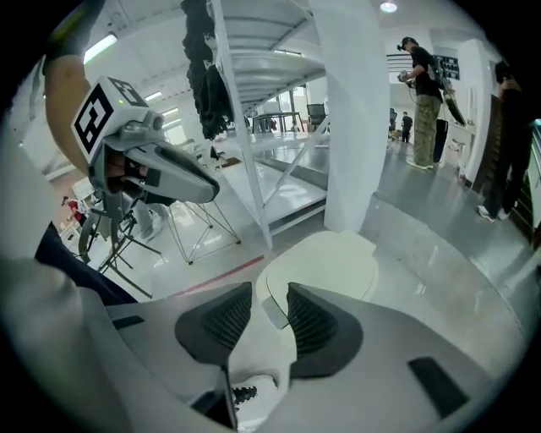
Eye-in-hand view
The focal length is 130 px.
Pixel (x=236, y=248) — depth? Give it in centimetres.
Around 96.2 centimetres

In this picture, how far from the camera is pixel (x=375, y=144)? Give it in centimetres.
Around 45.5 centimetres

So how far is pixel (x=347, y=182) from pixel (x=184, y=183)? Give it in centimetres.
Around 75.0 centimetres

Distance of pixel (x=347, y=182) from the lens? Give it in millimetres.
Around 630 millimetres

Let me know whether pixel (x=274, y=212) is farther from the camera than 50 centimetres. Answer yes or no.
Yes

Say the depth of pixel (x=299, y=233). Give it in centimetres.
Around 96.8 centimetres

